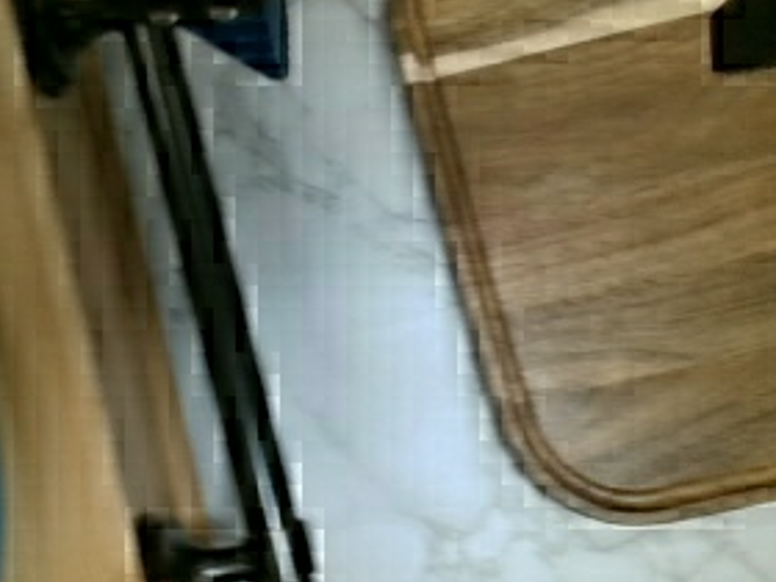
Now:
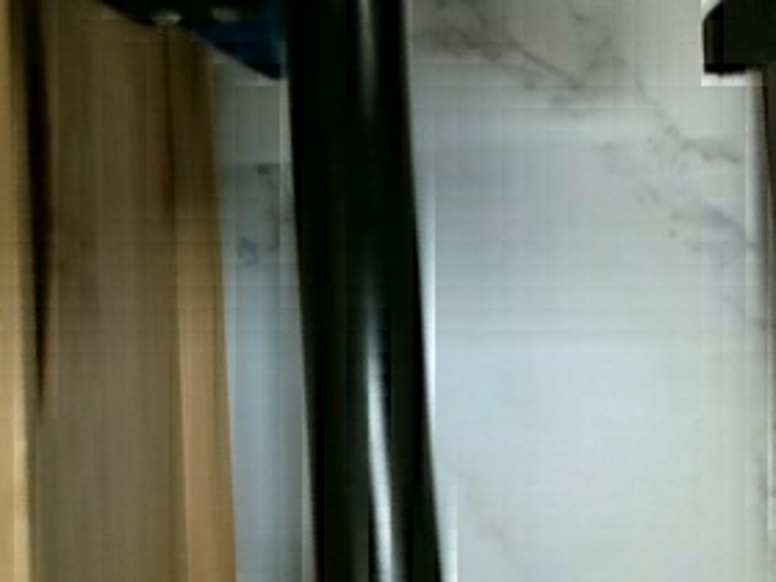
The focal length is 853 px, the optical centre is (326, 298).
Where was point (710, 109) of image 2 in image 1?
[404, 197]
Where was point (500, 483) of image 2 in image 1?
[332, 414]
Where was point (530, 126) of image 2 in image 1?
[313, 221]
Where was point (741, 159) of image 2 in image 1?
[425, 218]
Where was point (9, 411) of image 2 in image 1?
[86, 370]
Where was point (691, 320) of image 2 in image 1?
[414, 308]
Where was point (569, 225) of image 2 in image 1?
[343, 270]
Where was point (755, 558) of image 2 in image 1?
[470, 426]
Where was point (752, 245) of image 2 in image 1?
[438, 263]
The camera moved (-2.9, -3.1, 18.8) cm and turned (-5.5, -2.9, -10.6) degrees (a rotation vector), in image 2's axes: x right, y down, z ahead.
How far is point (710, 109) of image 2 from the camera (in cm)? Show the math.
In image 1: (404, 197)
Lens distortion: small
With the camera's turn undone = (404, 197) rotated by (5.5, 2.9, 10.6) degrees = (474, 133)
Disparity in x = 474 − 710 = -236 px
Pixels from centre = 474 − 326 = 148 px
Depth = (focal length × move right − pixels from centre × move ahead) ÷ disparity = (853 × (-2.9) − 148 × 18.8) ÷ (-236) = (-2473.7 − 2782.4) ÷ (-236) = -5256.1 ÷ (-236) = 22.3 cm
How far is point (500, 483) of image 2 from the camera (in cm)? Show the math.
In image 1: (332, 414)
Lens distortion: small
With the camera's turn undone = (332, 414) rotated by (5.5, 2.9, 10.6) degrees = (361, 335)
Disparity in y = 335 − 483 = -148 px
Pixels from centre = 335 − 298 = 37 px
Depth = (focal length × move down − pixels from centre × move ahead) ÷ disparity = (853 × (-3.1) − 37 × 18.8) ÷ (-148) = (-2644.3 − 695.6) ÷ (-148) = -3339.9 ÷ (-148) = 22.6 cm
